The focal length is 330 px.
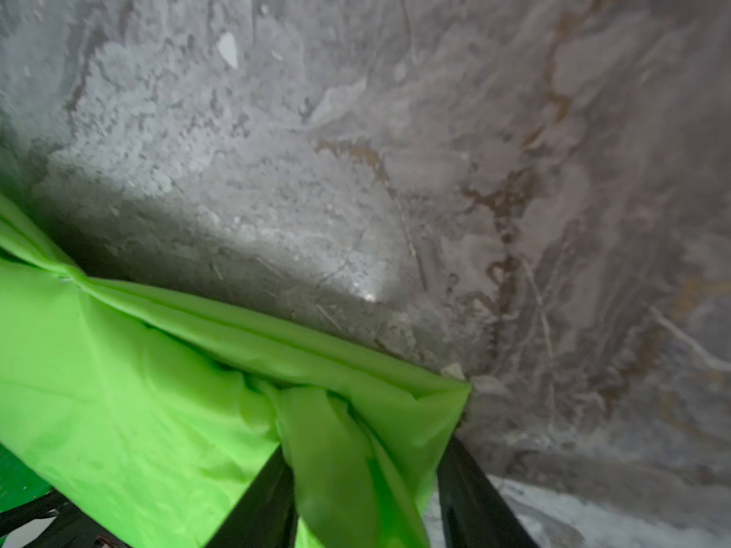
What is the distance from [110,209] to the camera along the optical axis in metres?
0.116

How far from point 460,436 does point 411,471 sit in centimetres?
1.7

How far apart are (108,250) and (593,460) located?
0.169m

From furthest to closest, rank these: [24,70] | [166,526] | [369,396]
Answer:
[166,526]
[24,70]
[369,396]

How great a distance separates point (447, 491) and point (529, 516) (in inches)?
1.29

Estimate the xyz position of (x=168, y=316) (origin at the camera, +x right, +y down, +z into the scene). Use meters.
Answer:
(-0.056, 0.012, 0.096)

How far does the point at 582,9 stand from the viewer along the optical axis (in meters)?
0.045

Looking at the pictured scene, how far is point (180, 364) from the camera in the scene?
9.7cm

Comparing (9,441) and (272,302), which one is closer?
(272,302)

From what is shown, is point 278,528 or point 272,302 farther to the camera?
point 272,302

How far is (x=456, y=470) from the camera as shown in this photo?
8.0 cm

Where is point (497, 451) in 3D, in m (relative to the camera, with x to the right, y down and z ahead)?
(0.036, 0.045, 0.087)

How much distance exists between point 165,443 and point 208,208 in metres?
0.078

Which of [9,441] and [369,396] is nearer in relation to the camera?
[369,396]

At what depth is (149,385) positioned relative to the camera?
99mm

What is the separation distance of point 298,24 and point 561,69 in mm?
47

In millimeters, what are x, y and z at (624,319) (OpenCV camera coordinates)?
(49, 8, 59)

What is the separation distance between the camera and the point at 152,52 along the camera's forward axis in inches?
3.15

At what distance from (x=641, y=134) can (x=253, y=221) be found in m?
0.083

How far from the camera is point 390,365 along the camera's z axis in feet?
0.279

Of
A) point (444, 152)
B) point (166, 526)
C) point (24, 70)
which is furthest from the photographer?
point (166, 526)

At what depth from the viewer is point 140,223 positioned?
11.2 cm

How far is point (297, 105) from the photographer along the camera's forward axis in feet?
0.228
